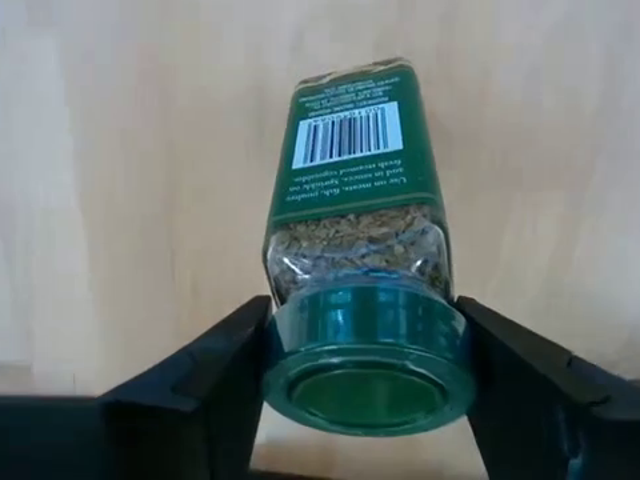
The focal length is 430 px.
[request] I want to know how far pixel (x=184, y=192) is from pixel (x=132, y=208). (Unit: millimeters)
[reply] 28 millimeters
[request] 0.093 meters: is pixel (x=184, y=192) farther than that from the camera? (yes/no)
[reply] Yes.
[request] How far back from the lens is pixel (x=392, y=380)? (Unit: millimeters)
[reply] Pixel (x=392, y=380) sits about 78 millimeters away.
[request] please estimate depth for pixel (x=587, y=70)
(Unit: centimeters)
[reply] 17.6 centimeters, roughly.
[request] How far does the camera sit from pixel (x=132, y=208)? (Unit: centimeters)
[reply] Approximately 20.8 centimeters.
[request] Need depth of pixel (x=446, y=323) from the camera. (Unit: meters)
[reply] Its depth is about 0.078 meters.
